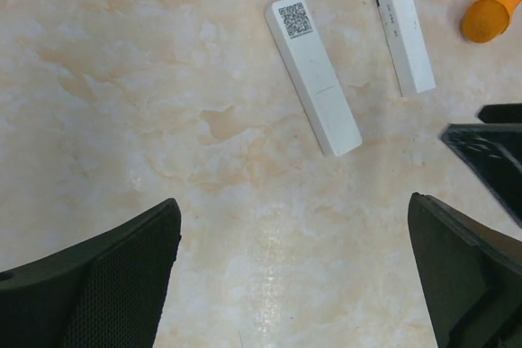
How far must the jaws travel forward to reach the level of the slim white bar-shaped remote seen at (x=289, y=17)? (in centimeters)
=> about 23.8 centimeters
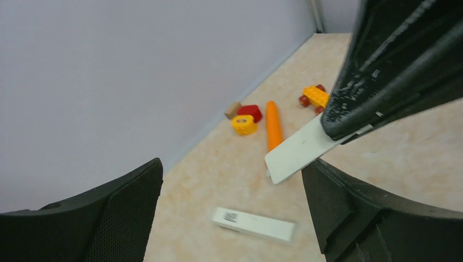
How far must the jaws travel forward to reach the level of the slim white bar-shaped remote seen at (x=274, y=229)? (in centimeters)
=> about 3.7 centimeters
